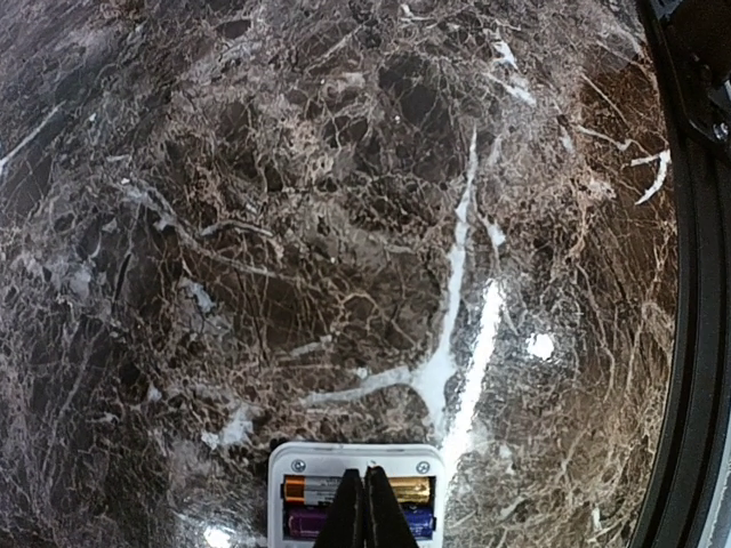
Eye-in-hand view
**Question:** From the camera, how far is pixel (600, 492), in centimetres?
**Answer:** 11.8

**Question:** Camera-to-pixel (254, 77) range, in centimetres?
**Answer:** 15.0

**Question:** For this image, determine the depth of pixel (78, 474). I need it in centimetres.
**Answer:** 10.5

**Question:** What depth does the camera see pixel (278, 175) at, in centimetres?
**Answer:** 13.9

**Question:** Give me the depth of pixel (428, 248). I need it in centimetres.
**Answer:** 13.6

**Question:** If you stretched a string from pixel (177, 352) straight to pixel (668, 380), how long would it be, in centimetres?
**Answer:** 20.0

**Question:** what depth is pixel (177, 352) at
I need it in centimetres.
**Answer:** 12.0

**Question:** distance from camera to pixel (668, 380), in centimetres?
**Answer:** 13.1

